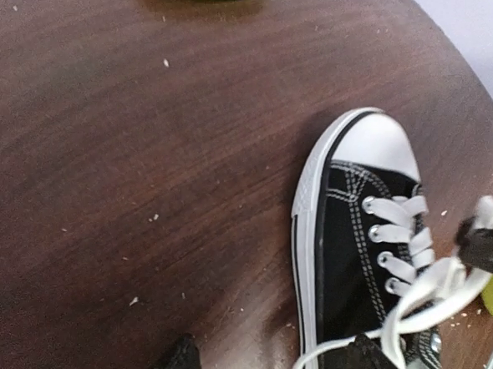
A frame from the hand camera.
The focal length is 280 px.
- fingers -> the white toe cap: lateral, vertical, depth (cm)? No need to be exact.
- 6 cm right / 5 cm up / 11 cm forward.
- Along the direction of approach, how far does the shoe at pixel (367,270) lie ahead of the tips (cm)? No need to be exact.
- 6 cm.
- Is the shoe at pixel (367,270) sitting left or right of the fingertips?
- Right.
